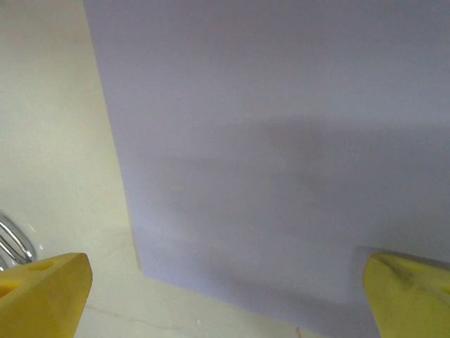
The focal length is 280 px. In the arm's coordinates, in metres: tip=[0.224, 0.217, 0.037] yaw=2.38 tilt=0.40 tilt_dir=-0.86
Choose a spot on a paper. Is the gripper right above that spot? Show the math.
Paper: pixel (282, 128)
Spot straight below the gripper: (252, 224)
Error right in the image ≈ 0.010 m
Error up in the image ≈ 0.044 m
Image right, in the arm's axes = (cos(yaw), sin(yaw)) = (cos(2.38), sin(2.38)) = (-0.724, 0.690)
Image up, in the arm's axes = (-sin(yaw), cos(yaw)) = (-0.690, -0.724)
Move = error right × image right + error up × image up = 0.010 × (-0.724, 0.690) + 0.044 × (-0.690, -0.724) = (-0.038, -0.025) m
New position = tip + move = (0.224, 0.217) + (-0.038, -0.025) = (0.186, 0.192) m
Distance to move = √((-0.038)² + (-0.025)²) = 0.045 m
Lined up (within 0.02 m)? 0.045 ≥ 0.02, so no
